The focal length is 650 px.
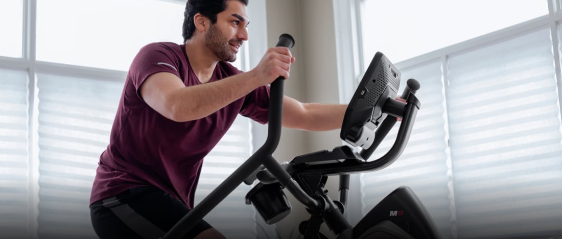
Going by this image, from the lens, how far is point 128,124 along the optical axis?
184 cm

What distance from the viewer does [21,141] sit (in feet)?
10.6

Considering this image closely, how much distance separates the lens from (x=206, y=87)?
5.09 feet

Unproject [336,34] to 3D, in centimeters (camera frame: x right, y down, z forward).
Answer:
(35, -54, 409)

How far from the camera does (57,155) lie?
3.32 metres

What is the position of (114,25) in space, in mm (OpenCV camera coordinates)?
(-947, -537, 3695)

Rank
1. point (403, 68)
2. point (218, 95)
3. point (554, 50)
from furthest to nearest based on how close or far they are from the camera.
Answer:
1. point (403, 68)
2. point (554, 50)
3. point (218, 95)

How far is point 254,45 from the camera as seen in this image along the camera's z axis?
4099mm

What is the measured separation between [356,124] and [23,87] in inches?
93.9

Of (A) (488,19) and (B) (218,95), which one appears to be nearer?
(B) (218,95)

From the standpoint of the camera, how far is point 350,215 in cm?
389

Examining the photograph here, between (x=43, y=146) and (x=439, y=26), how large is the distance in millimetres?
2221

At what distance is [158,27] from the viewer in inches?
152

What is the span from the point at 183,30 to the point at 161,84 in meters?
0.52

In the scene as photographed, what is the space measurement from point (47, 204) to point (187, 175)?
5.40 ft

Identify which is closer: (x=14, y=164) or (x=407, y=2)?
(x=14, y=164)

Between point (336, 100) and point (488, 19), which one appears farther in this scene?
point (336, 100)

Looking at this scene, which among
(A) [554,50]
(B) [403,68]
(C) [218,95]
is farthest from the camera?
(B) [403,68]

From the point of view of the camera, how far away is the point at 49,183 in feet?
10.8

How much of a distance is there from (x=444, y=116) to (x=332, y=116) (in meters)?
1.62

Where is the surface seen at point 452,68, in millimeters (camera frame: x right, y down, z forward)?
(926, -277, 3503)

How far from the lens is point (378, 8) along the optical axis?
4026mm
